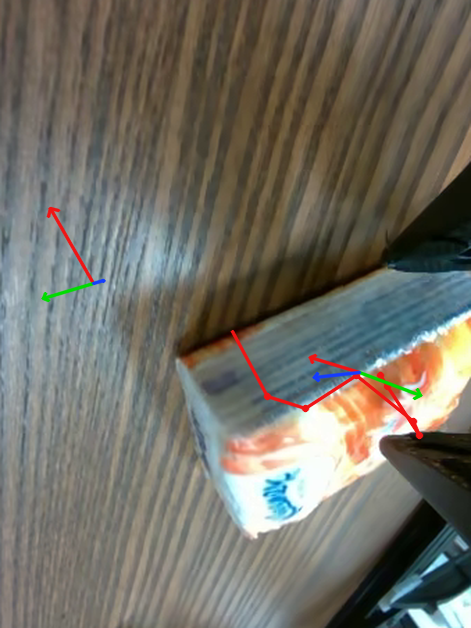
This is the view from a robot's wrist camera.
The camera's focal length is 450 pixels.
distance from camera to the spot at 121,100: 6.4 centimeters
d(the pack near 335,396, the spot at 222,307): 2.9 centimeters
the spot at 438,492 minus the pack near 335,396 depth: -2.1 centimeters
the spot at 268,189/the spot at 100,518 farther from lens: the spot at 100,518
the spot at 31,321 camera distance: 7.4 centimeters
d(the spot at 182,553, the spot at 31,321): 11.1 centimeters
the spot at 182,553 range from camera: 14.8 centimeters
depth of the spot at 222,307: 9.5 centimeters
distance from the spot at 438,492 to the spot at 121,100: 7.2 centimeters
